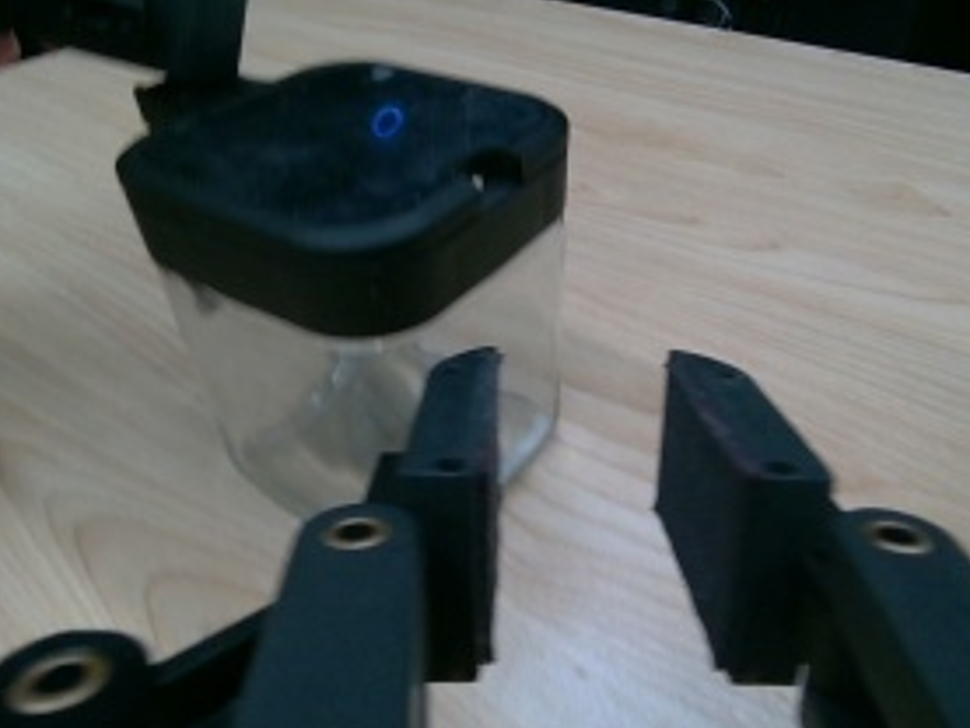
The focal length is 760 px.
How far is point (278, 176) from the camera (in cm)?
13.7
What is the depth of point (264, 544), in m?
0.183
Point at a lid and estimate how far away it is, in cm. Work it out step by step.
Location: (344, 190)
Endpoints: (131, 199), (562, 199)
Size in the image = 562 - 131 = 431 px
True size ~ 8.3 cm
Depth = focal length * true size / size in the image = 760 * 8.3 / 431 = 14.6 cm
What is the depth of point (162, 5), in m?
0.151
